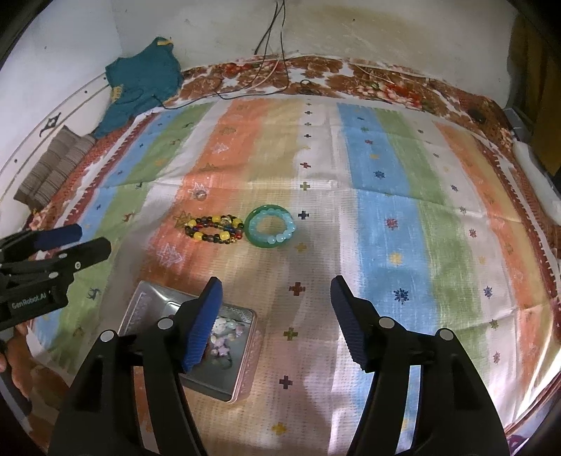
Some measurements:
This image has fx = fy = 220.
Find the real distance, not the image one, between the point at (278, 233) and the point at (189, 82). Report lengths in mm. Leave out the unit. 854
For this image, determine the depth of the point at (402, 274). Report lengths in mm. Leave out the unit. 258
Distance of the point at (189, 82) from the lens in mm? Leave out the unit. 716
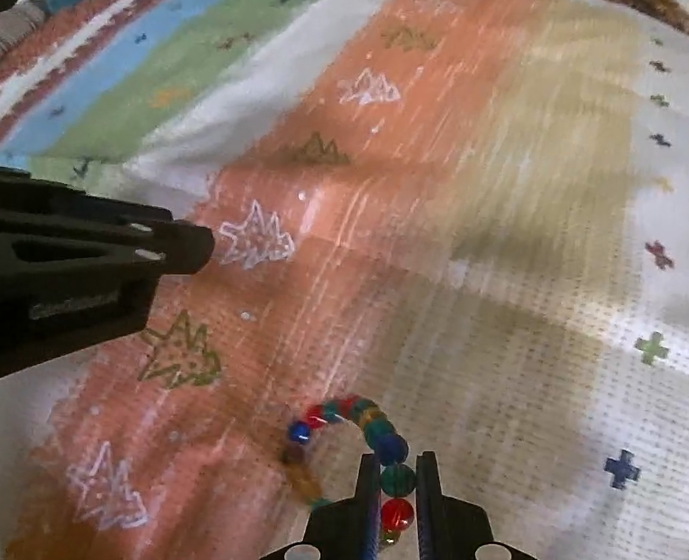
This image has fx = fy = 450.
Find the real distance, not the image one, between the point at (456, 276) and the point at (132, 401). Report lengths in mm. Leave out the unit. 151
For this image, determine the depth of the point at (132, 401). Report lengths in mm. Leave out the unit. 175
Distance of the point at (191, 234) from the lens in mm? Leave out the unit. 158
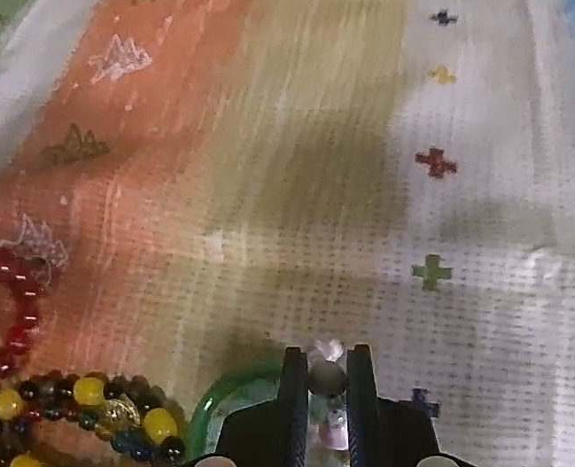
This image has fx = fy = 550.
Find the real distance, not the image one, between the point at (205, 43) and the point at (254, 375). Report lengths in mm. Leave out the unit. 197
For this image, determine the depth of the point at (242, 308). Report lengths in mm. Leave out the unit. 224
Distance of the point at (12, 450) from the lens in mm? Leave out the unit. 195
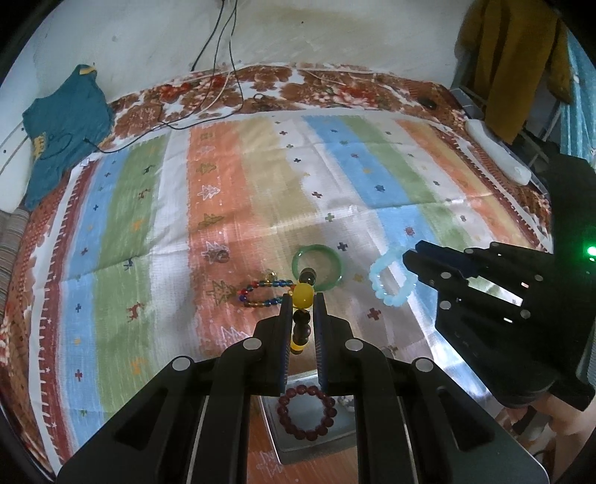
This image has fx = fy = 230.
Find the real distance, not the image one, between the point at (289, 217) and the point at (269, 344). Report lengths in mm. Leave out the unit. 302
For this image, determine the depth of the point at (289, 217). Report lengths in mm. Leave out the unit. 370
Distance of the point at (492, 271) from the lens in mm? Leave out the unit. 122
